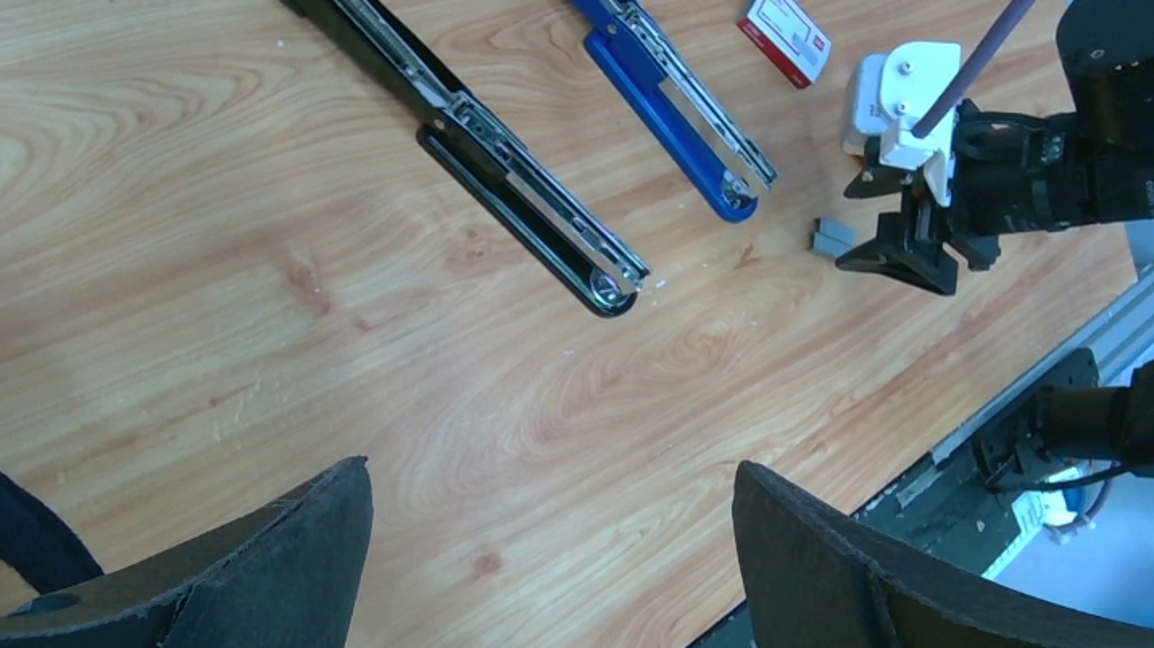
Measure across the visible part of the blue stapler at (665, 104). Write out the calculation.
Actual size ≈ 3.8 cm
Edges: (645, 121), (696, 79)
Apparent size = sqrt((696 - 645)^2 + (121 - 79)^2) = 66 px
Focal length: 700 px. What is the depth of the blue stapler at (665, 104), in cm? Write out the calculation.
Distance = focal length * actual size / apparent size = 700 * 3.8 / 66 = 40.3 cm
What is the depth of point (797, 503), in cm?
11.5
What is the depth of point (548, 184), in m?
0.371
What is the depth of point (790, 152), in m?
0.490
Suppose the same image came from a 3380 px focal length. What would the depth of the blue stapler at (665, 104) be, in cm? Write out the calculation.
Distance = focal length * actual size / apparent size = 3380 * 3.8 / 66 = 194.6 cm
